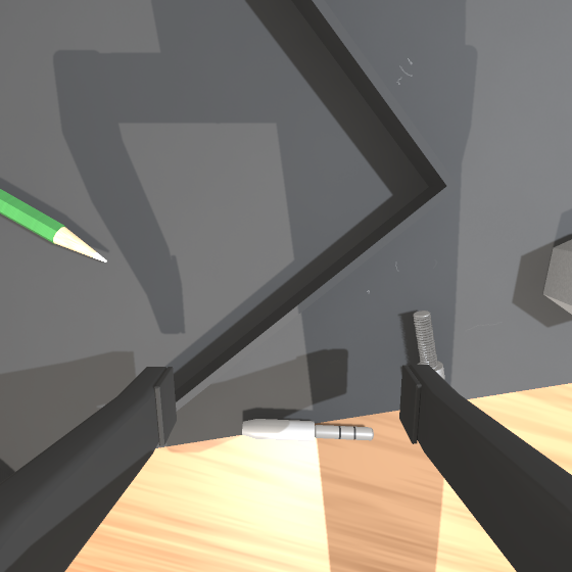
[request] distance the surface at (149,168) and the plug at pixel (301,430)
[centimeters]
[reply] 14.3 centimeters
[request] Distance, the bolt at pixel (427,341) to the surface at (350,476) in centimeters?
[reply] 8.8 centimeters
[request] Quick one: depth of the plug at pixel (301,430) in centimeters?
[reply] 19.8 centimeters
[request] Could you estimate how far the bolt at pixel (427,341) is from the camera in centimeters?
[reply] 18.5 centimeters
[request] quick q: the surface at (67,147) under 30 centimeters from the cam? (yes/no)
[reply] Yes
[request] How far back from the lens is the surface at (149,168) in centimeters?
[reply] 17.5 centimeters
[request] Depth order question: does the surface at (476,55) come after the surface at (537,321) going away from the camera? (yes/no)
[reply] No
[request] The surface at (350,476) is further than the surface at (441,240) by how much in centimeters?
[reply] 3.0 centimeters
